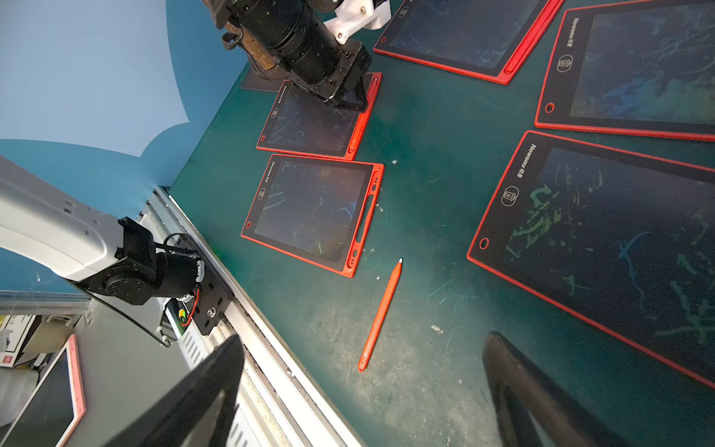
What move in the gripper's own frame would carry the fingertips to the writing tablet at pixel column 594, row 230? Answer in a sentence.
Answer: Move the gripper 8.1 inches right, 1.0 inches down and 5.1 inches forward.
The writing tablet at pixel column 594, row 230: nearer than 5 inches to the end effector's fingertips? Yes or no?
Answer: No
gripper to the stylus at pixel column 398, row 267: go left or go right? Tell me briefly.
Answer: Right, no doubt.
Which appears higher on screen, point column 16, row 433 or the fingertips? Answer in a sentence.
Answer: In the 2D image, the fingertips appear higher than point column 16, row 433.
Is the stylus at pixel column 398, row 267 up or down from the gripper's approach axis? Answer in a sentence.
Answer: In the gripper's own frame, pointing straight at the stylus at pixel column 398, row 267 requires the gripper to move down.
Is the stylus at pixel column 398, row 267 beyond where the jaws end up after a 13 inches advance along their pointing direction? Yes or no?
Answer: No
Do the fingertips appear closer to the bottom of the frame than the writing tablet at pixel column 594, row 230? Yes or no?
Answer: Yes.
